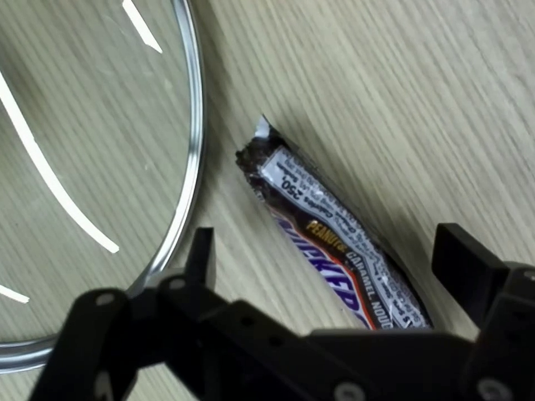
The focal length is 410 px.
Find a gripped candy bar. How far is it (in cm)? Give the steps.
Pixel: (362, 273)
Edges: (305, 256), (353, 215)
Apparent span = sqrt((353 - 305)^2 + (256 - 215)^2) = 63 px
Physical span ≈ 2.6 cm
Depth = focal length * physical span / apparent span = 410 * 2.6 / 63 = 16.9 cm
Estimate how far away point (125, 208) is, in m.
0.200
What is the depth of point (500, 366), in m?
0.074
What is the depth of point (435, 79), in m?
0.165
